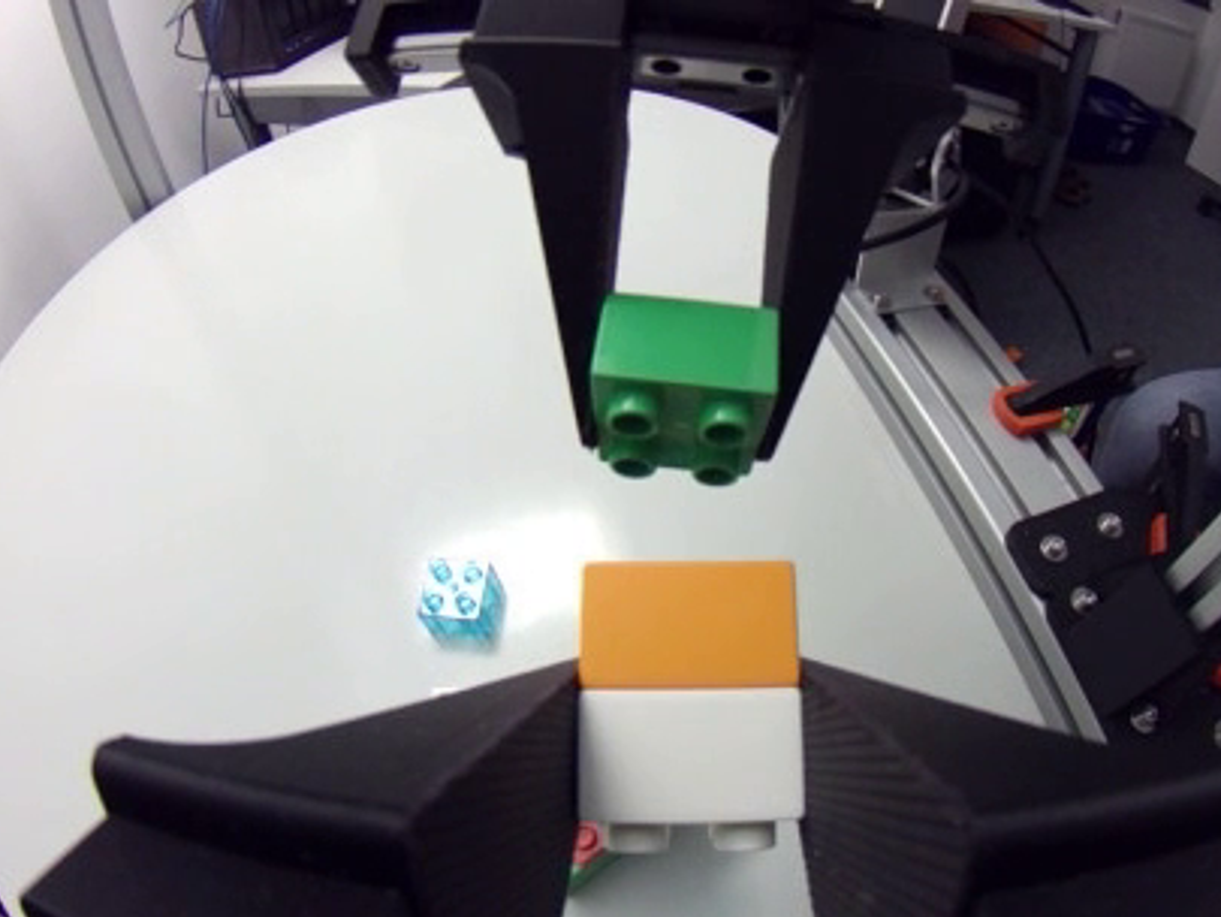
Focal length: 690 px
[request] Does the small green plastic duplo brick @ 682,381 fit in 7.1 centimeters of space side to side?
[reply] Yes
